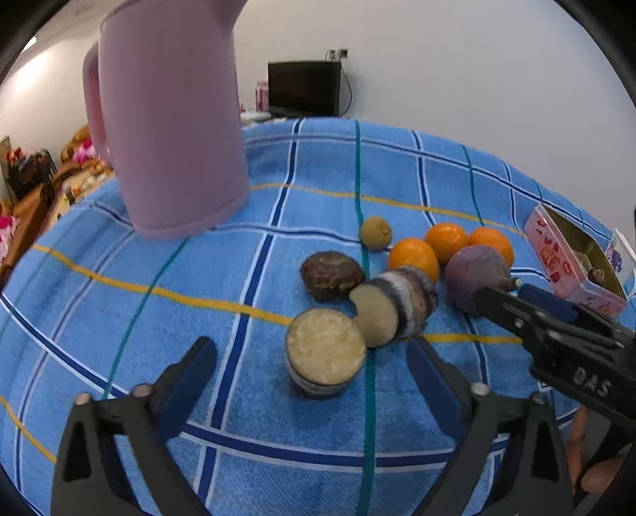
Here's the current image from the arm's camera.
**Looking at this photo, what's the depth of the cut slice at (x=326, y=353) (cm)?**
9.9

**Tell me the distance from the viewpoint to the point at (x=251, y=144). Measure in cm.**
27.8

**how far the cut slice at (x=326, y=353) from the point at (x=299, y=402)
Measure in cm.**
3.4

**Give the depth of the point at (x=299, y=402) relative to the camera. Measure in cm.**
10.8

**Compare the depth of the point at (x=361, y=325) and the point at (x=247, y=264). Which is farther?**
point at (x=247, y=264)

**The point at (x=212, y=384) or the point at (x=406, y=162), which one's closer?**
point at (x=212, y=384)

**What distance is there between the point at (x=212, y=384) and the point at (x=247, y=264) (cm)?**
8.8

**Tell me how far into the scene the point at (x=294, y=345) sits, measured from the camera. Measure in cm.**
9.8

